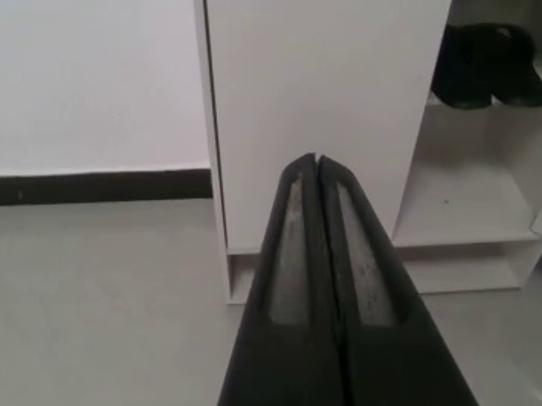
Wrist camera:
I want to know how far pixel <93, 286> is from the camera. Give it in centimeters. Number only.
86.2

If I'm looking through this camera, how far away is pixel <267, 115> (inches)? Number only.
22.2

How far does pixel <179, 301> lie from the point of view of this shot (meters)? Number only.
0.842

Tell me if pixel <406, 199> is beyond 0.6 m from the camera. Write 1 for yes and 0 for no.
1

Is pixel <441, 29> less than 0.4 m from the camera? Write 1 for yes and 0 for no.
0

